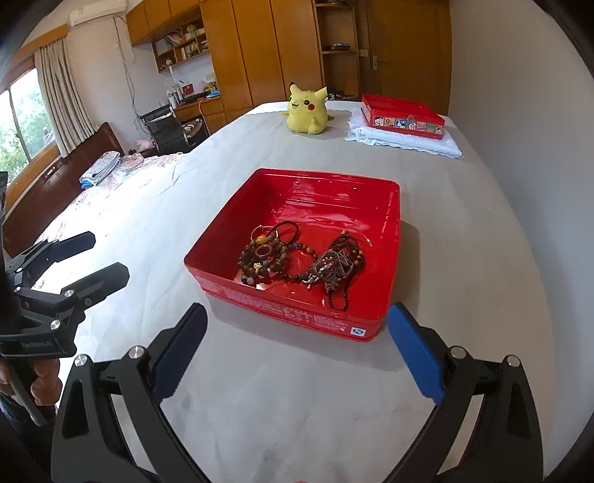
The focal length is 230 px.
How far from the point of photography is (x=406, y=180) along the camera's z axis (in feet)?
1.432

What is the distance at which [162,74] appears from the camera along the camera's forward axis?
2.132 m

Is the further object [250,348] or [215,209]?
[215,209]

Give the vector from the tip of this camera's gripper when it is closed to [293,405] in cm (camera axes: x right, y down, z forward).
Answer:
(-0.7, 13.5, 6.8)

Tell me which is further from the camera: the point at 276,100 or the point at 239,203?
the point at 276,100

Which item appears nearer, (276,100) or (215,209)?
(215,209)

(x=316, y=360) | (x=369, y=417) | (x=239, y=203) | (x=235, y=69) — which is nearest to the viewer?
(x=369, y=417)

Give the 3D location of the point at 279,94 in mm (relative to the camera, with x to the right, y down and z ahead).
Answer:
(-181, -1428, 1846)

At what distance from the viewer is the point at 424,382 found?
67 millimetres

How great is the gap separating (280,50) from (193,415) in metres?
2.322

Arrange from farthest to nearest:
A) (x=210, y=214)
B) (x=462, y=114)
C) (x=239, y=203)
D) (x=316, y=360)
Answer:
(x=462, y=114)
(x=210, y=214)
(x=239, y=203)
(x=316, y=360)

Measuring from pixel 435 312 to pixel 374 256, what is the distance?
0.120 m

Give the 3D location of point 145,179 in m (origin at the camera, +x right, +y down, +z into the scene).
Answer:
(-1.177, -0.496, 1.418)

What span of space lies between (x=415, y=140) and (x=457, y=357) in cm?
63.4

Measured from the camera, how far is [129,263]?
0.368m

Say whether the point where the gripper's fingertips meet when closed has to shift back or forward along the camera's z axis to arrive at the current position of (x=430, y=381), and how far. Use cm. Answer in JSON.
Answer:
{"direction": "back", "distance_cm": 6.5}

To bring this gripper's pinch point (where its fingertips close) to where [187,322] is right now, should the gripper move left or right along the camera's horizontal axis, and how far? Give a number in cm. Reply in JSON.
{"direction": "left", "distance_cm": 5.1}

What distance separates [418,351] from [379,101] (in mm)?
856

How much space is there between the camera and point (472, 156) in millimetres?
514

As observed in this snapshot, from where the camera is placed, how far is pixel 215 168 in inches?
22.39

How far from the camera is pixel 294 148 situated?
0.588 meters

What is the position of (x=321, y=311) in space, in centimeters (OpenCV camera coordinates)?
(2.2, 6.5, 21.0)

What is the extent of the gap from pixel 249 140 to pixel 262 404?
0.700 metres

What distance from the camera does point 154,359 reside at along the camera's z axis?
6.4 centimetres

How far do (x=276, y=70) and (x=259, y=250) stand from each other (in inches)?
81.95

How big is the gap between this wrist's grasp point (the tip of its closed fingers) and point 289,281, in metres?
0.181

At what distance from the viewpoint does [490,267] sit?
26.8cm
